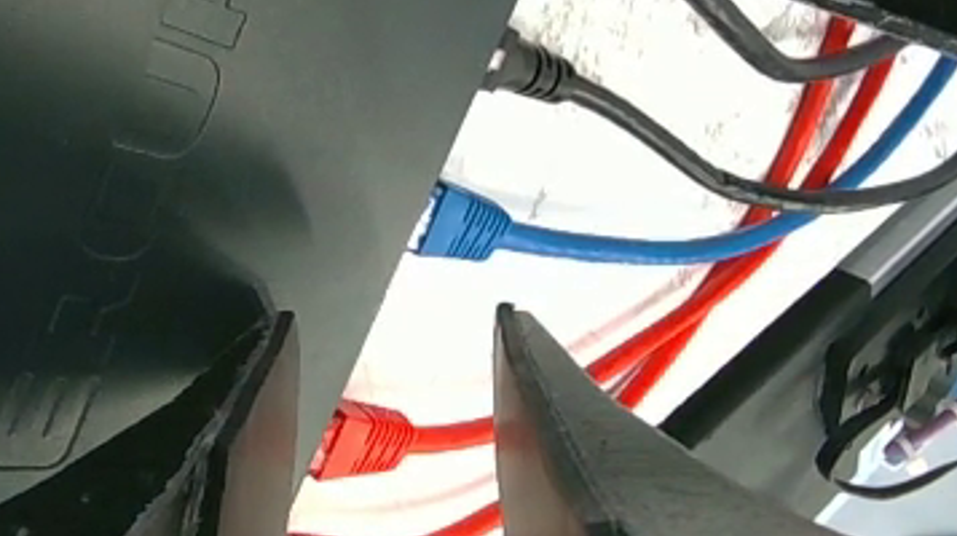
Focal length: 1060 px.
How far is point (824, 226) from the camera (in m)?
0.329
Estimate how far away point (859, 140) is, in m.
0.320
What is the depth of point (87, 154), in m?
0.120
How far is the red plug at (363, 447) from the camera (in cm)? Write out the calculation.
Real span ≈ 1.3 cm
Edges: (355, 474), (377, 408)
Span in pixels = √((377 - 355)² + (474 - 408)²) = 70 px
Depth = focal length · real span / span in pixels = 1060 · 1.3 / 70 = 19.7 cm
